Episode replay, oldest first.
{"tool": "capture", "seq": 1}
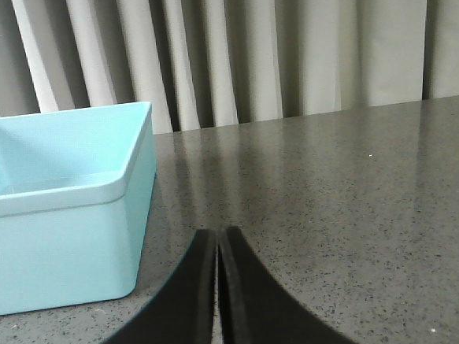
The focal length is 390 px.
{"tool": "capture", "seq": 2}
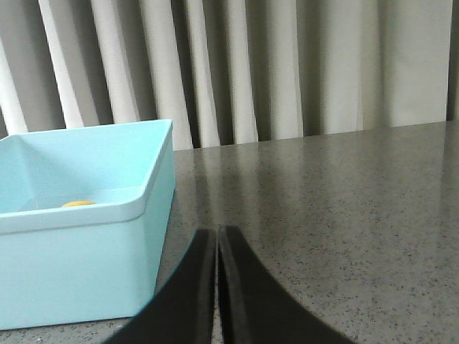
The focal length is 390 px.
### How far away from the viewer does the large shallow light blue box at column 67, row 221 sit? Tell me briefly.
Close to 27.2 centimeters.

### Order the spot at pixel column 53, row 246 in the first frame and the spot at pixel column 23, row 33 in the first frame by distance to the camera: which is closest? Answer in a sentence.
I'd say the spot at pixel column 53, row 246 in the first frame.

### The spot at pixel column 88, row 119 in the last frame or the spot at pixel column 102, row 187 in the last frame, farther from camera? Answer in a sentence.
The spot at pixel column 88, row 119 in the last frame sits farther back.

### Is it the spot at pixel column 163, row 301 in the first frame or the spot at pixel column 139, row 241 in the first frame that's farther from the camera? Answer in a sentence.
I'd go with the spot at pixel column 139, row 241 in the first frame.

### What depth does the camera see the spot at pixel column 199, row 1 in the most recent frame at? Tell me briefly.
About 68.4 centimeters from the camera.

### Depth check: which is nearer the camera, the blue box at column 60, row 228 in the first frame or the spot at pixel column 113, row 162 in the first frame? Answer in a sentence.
The blue box at column 60, row 228 in the first frame is closer to the camera.

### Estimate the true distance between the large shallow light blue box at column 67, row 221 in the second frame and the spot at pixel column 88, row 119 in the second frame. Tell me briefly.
Roughly 53.2 centimeters in a straight line.

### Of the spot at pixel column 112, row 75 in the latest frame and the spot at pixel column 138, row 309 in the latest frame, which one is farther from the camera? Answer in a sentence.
The spot at pixel column 112, row 75 in the latest frame lies farther out.

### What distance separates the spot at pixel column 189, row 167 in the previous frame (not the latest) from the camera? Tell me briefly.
57.3 centimeters.

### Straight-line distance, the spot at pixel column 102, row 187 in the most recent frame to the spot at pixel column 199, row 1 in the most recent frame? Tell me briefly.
37.1 centimeters or so.

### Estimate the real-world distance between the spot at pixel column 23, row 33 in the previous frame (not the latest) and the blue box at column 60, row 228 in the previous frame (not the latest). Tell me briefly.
Around 54.9 centimeters, point to point.

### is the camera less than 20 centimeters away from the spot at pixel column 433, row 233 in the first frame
No.

